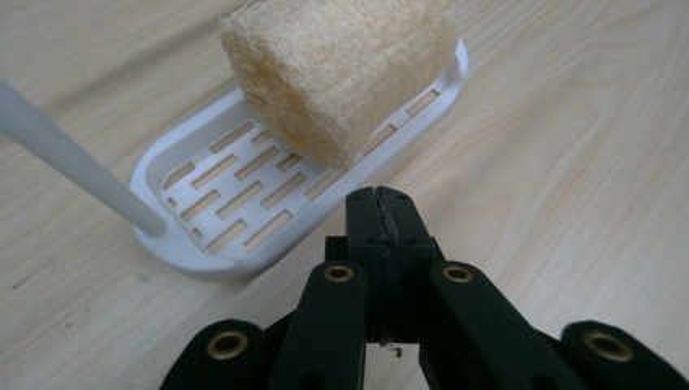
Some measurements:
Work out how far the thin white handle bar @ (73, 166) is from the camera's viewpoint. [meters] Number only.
0.082
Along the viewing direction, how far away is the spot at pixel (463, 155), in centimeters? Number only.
16.3
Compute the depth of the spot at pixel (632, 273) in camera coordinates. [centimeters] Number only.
14.3
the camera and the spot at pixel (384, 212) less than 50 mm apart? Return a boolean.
false
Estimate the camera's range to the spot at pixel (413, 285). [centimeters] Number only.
8.0
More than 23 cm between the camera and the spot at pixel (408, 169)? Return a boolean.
false
